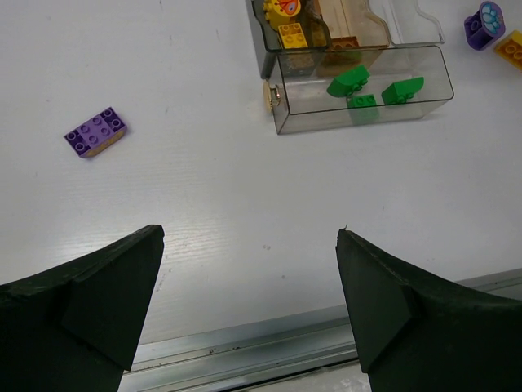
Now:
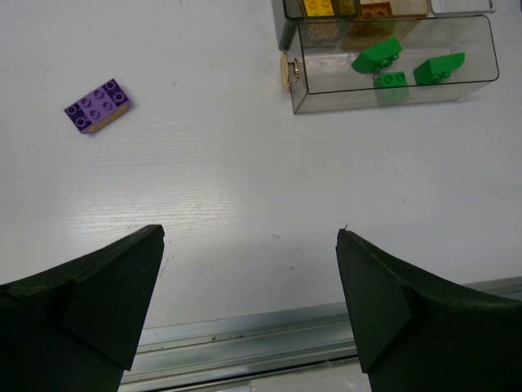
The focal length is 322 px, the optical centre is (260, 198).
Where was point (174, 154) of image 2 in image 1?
[168, 174]
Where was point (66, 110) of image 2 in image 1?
[66, 136]
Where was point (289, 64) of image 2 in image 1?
[271, 89]
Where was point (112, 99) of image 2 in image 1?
[110, 125]
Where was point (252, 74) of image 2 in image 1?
[238, 100]
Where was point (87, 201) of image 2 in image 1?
[85, 221]
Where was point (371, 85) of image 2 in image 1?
[345, 106]
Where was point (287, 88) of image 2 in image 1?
[270, 111]
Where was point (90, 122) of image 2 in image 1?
[89, 147]
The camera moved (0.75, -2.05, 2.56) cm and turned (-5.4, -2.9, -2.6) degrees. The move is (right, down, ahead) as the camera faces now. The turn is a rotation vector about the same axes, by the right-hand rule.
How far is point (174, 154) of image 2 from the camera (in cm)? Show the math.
Same point in image 1: (168, 174)
Lens distortion: small
With the camera's turn undone = (168, 174) rotated by (5.4, 2.9, 2.6) degrees = (186, 140)
Shift in y = 140 - 154 = -14 px
Pixels from centre = 140 - 198 = -58 px
Depth = (focal length * move down - pixels from centre * move ahead) / shift = (322 * (-2.05) - (-58) * 2.56) / (-14) = (-660.1 - (-148.48)) / (-14) = -511.62 / (-14) = 36.5 cm
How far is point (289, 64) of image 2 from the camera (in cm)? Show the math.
Same point in image 1: (271, 89)
Lens distortion: small
With the camera's turn undone = (271, 89) rotated by (5.4, 2.9, 2.6) degrees = (294, 55)
Shift in y = 55 - 64 = -9 px, too small to triangulate
Estimated depth ~ 34.8 cm
